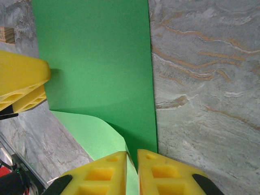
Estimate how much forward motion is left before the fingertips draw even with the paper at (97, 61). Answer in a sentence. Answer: Only counting the approach direction, the paper at (97, 61) is forward of the fingertip plane by 6.8cm.
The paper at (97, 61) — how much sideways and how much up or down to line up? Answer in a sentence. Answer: The end effector points straight at the paper at (97, 61) after shifting 2.9cm left and 4.2cm up.
